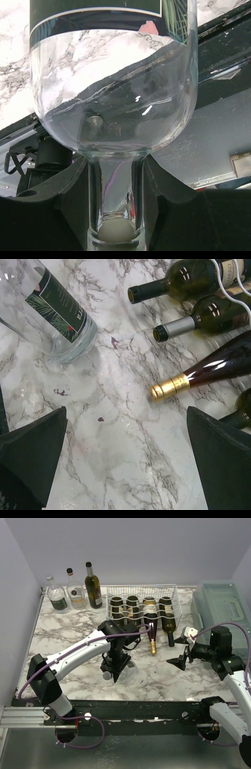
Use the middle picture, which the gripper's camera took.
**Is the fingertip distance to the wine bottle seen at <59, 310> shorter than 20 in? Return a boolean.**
true

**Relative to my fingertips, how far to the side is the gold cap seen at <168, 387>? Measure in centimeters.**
Maybe 6.2 cm to the right.

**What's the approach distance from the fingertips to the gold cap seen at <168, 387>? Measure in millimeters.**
Around 127 mm to go.

